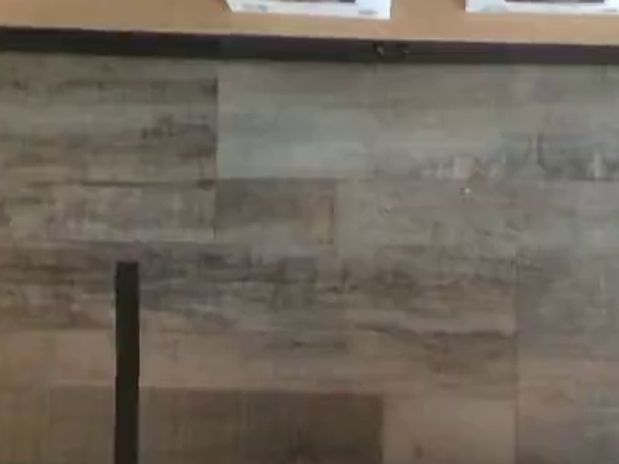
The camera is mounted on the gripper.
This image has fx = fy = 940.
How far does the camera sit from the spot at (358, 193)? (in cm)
77.5

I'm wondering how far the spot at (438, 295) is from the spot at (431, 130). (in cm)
13.5

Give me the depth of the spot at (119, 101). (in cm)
80.0

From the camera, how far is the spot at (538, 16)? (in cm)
69.8

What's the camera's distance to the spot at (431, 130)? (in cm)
77.5

